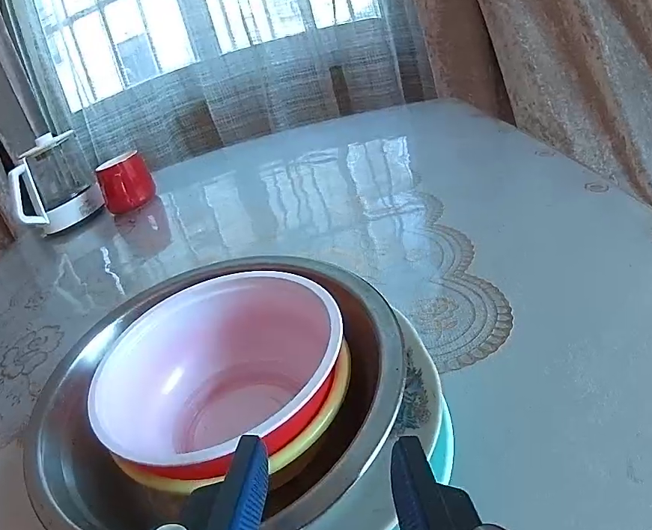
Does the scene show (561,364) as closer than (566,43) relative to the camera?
Yes

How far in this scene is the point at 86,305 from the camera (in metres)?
0.457

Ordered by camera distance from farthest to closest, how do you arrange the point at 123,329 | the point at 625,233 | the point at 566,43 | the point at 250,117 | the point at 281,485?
the point at 250,117, the point at 566,43, the point at 625,233, the point at 123,329, the point at 281,485

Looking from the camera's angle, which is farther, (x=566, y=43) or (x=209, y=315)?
(x=566, y=43)

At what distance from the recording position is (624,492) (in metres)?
0.159

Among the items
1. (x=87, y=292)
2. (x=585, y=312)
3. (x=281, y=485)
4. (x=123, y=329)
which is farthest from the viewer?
(x=87, y=292)

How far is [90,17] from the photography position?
3.662 feet

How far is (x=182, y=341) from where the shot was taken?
0.749 feet

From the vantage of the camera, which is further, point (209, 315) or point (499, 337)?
point (499, 337)

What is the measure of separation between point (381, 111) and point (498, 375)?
2.448ft

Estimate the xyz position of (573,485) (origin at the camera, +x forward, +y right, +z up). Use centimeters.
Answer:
(17.2, 11.5, -9.8)

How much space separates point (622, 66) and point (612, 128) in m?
0.156

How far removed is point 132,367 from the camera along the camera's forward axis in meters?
0.206

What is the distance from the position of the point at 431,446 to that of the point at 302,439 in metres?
0.050

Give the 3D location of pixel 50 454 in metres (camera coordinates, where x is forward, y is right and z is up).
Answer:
(0.169, -0.127, -0.082)

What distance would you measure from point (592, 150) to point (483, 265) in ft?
2.372

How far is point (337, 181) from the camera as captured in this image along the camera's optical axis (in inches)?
22.67

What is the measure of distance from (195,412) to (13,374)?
287 millimetres

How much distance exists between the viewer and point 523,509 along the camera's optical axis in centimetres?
17.0

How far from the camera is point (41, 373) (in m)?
0.361

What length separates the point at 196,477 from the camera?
142mm

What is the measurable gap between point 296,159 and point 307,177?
10.0 cm

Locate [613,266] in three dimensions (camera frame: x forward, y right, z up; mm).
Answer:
(302, 218, 5)
